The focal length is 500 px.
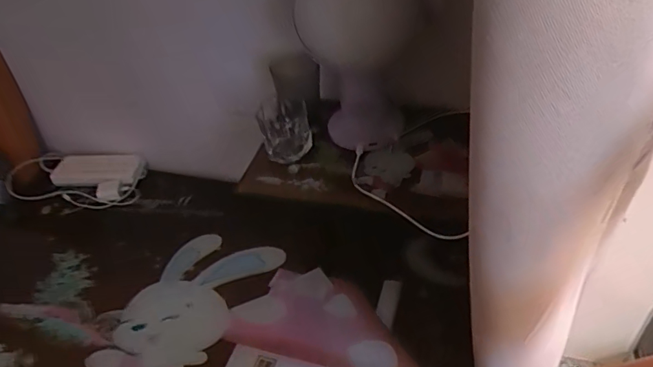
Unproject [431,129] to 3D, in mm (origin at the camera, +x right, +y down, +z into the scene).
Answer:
(159, -82, 760)

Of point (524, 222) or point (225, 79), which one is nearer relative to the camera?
point (524, 222)

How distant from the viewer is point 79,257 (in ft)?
2.98

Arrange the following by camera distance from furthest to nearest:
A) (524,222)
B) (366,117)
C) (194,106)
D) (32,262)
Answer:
(32,262)
(194,106)
(366,117)
(524,222)

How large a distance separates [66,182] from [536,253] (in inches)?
38.21

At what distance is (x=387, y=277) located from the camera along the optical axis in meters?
0.82

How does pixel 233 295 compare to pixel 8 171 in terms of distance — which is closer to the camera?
pixel 233 295

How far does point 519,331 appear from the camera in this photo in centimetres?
42.7

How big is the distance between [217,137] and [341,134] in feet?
0.94

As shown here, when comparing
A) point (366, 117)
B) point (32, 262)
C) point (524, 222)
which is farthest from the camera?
point (32, 262)

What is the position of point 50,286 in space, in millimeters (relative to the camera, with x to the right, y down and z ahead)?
(-477, 178, 870)

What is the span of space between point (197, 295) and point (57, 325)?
0.23 m

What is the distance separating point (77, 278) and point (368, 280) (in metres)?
0.50

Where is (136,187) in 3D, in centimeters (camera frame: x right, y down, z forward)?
(-39.9, 0.7, 105.4)

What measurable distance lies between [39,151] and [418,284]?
86.8cm

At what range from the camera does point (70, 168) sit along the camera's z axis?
1063 millimetres

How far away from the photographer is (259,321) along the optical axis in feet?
2.62

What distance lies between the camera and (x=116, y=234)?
0.97m

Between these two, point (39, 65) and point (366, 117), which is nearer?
point (366, 117)

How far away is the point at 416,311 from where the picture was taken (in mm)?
805

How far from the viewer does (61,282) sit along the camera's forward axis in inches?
34.29

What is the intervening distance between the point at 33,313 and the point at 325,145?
557 millimetres

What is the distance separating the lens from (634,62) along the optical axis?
0.938 feet
